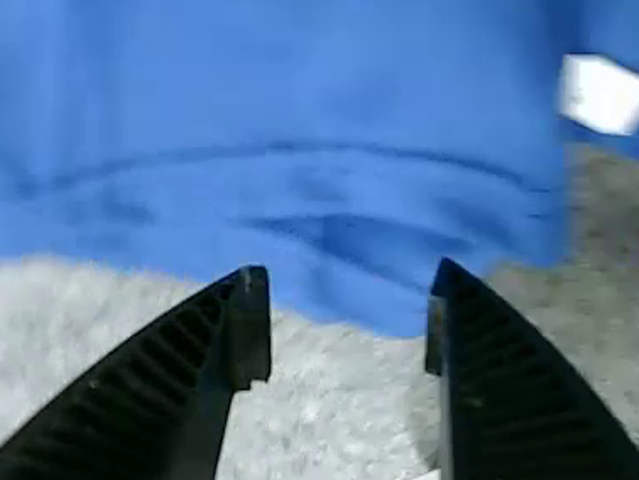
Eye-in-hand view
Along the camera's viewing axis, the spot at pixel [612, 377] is 23 cm out.
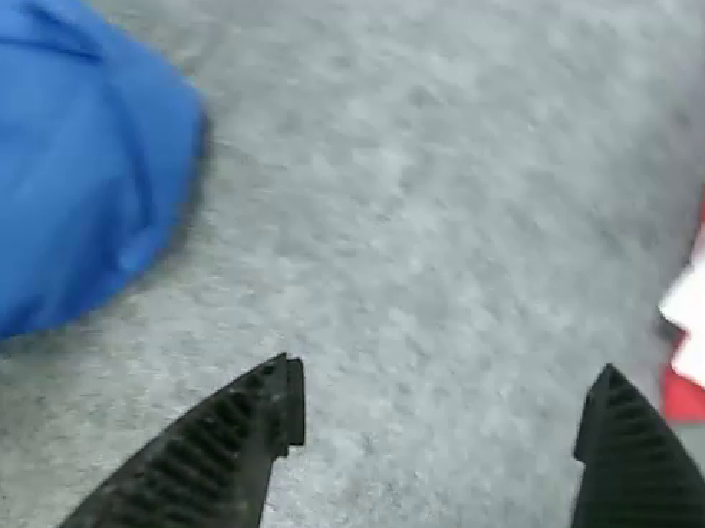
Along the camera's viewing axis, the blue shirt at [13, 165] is 21 cm out.
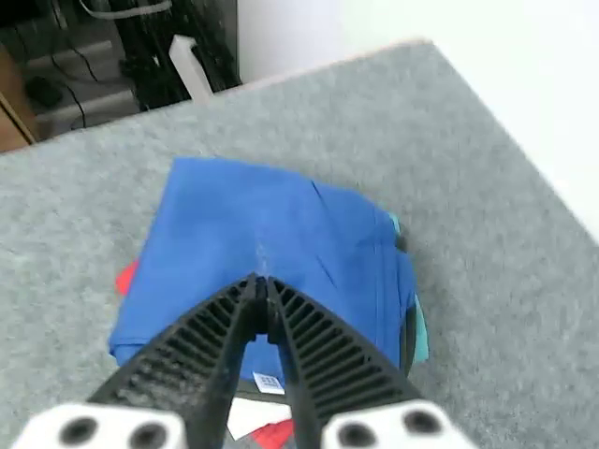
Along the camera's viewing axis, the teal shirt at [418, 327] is 30 cm out.
